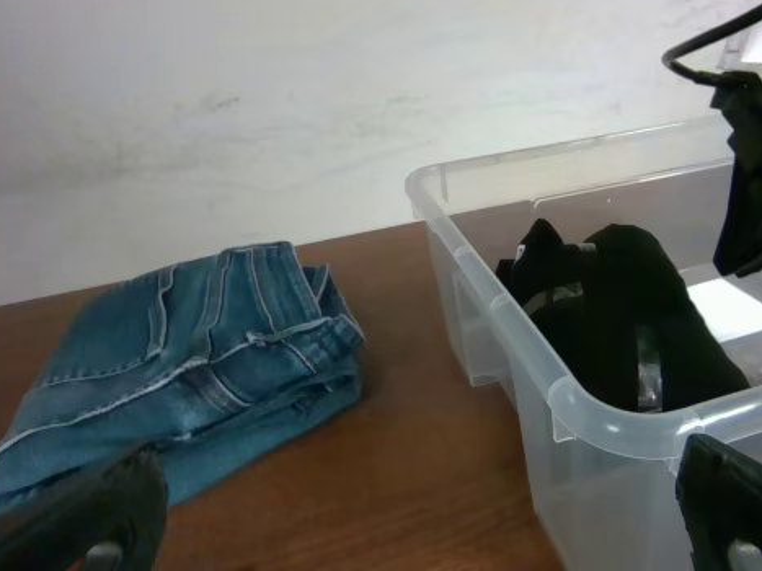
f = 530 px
In normalised coordinates running from -1 at the right edge to +1 at the left edge, is the blue jeans near (201, 367)'s horizontal coordinate negative or positive? Positive
Which vertical line of a 3x3 composition grid lies farther from the blue jeans near (201, 367): left or right? Right
